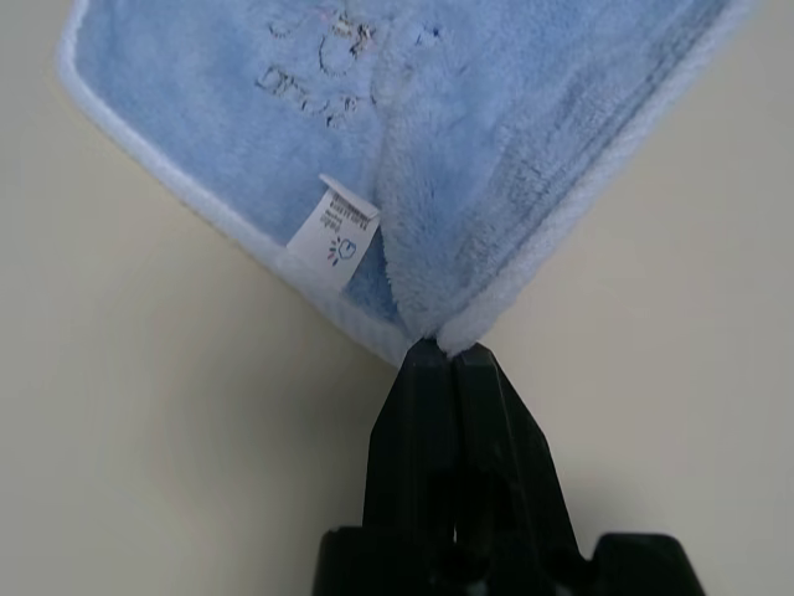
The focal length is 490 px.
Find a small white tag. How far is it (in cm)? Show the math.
Position in the image: (331, 232)
Endpoints: (314, 270), (353, 193)
Size in the image = sqrt((353 - 314)**2 + (270 - 193)**2) = 86 px
Real size ~ 2.4 cm
Depth = focal length * real size / size in the image = 490 * 2.4 / 86 = 13.7 cm
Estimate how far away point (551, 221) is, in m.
0.12
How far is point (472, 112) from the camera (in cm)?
13.8
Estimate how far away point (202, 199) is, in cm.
14.9
